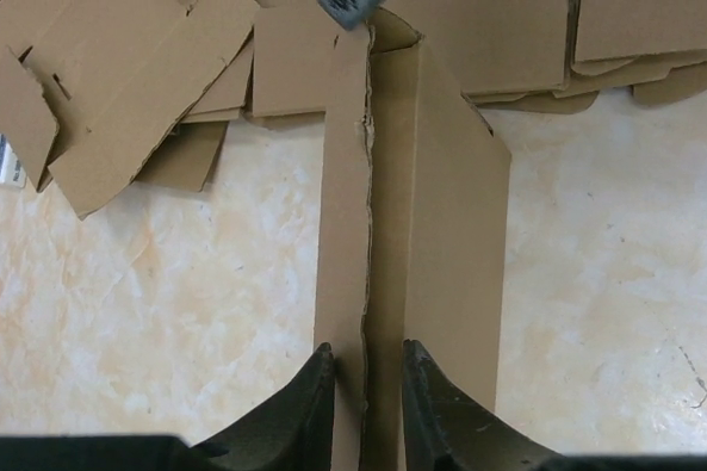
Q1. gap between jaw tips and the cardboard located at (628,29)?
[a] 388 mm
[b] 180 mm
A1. b

